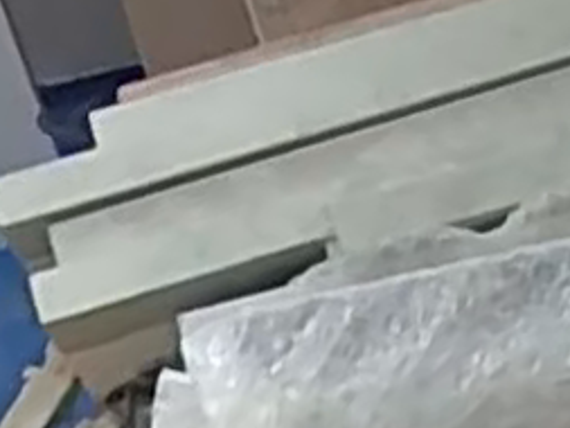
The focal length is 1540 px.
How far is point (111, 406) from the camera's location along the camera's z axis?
2.181 ft

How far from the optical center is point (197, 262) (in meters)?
0.57

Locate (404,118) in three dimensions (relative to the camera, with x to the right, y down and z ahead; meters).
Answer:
(0.046, -0.037, 0.600)

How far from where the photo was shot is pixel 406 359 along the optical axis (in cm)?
48.6

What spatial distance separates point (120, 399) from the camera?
66.3 cm

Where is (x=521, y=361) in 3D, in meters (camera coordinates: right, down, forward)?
(0.073, 0.046, 0.475)

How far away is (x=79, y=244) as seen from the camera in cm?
59.2

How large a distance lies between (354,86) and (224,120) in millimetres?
52

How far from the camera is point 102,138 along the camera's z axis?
61.3 centimetres

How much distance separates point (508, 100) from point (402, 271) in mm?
107

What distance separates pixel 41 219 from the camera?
598 millimetres

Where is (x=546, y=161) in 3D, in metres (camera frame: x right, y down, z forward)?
(0.095, -0.019, 0.554)

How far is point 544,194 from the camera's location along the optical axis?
544 mm

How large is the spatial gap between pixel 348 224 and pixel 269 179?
0.141 ft

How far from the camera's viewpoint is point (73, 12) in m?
1.48

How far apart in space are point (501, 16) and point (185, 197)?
0.14 m

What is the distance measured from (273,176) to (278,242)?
0.03m
